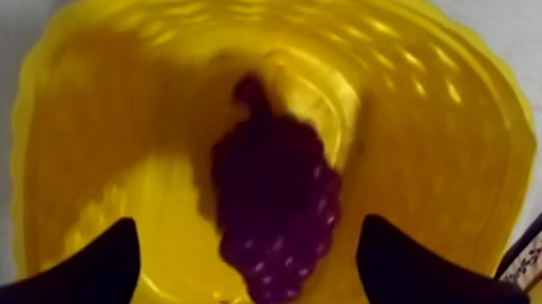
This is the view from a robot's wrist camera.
The physical length of the grapes seen at <276, 210> comes to roughly 4.7in.
The physical width of the grapes seen at <276, 210> comes out to 2.5in.
The basket seen at <440, 142> sits 6.5in from the camera.
The estimated distance from the grapes seen at <276, 210> to the basket seen at <440, 142> is 3.5in.
